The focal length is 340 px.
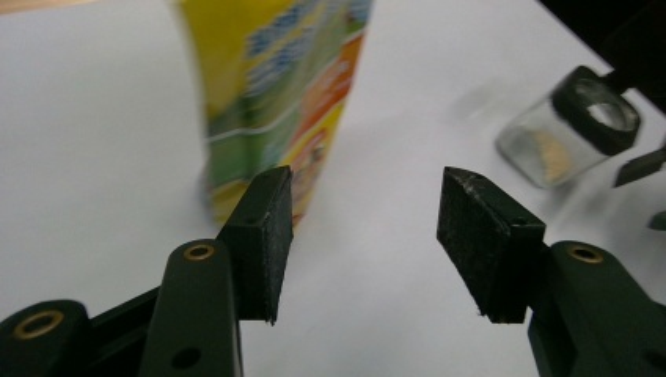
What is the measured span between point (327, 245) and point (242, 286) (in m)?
0.159

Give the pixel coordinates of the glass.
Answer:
[570, 137]

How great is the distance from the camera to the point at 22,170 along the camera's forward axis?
19.3 centimetres

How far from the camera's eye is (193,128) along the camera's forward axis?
24.1 cm

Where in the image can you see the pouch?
(275, 102)

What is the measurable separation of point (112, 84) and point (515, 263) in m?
0.268

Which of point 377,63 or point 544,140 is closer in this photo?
point 544,140

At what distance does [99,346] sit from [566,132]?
0.336 metres

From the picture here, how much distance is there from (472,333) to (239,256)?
0.736ft

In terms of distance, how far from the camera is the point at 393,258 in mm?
248

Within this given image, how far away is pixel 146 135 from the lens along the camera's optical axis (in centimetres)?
22.7

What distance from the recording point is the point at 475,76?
0.386 metres

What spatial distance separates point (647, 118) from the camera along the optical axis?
1.564 feet

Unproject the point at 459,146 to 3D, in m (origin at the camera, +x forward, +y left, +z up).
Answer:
(0.325, -0.121, 0.040)

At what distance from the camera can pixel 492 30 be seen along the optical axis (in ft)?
1.456

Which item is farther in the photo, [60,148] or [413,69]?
[413,69]

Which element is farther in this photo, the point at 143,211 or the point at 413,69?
the point at 413,69

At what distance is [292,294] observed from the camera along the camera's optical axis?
212 millimetres

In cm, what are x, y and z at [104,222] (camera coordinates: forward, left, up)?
(19.4, 13.1, -1.9)
